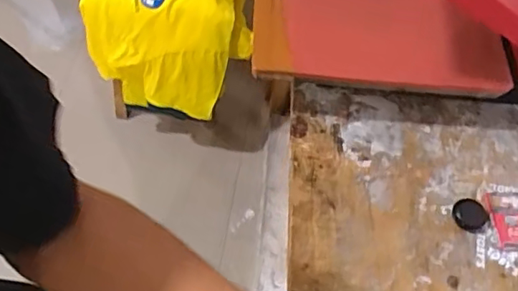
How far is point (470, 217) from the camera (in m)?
0.827
